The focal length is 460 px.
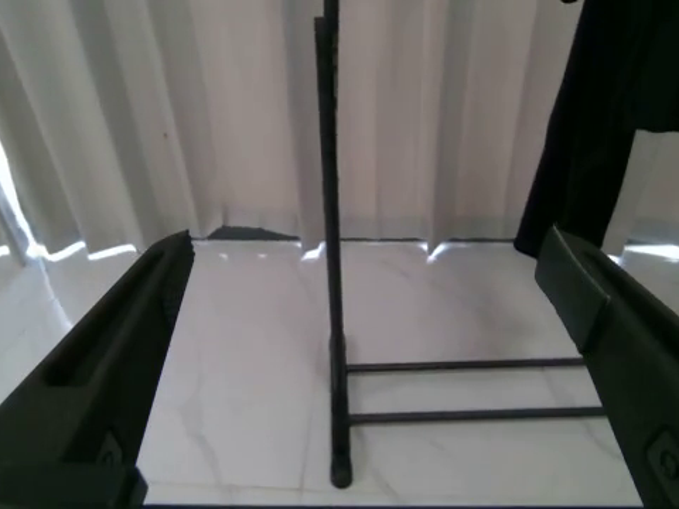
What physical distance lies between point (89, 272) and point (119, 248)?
0.405 feet

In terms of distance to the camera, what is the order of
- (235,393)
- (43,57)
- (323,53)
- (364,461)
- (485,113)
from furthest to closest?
1. (485,113)
2. (43,57)
3. (235,393)
4. (364,461)
5. (323,53)

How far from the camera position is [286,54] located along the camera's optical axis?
1.240m

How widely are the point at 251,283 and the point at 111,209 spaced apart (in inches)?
20.15

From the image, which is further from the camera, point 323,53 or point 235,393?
point 235,393

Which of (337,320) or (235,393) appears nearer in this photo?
(337,320)

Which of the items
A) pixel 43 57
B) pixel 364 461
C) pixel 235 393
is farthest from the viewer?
pixel 43 57

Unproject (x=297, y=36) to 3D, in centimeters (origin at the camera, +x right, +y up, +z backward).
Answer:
(-11.1, 58.3, -122.8)

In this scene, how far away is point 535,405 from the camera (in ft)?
3.199

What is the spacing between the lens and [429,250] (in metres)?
1.514

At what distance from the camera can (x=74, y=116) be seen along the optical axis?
1262mm

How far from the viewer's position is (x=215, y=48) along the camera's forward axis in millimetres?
1265

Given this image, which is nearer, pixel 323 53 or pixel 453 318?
pixel 323 53

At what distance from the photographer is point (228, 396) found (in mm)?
995

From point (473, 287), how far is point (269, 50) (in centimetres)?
87.8

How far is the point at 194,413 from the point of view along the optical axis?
37.63 inches

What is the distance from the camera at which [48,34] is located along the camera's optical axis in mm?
1146

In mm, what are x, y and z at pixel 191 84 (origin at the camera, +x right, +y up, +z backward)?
(-427, 493, -1325)

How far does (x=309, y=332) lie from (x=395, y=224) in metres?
0.561

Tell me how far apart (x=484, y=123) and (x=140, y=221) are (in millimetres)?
1107

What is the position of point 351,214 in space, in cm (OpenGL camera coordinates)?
(4.1, 13.5, -156.6)

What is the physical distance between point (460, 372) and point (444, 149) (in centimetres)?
70.7

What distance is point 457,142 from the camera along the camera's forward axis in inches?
56.48
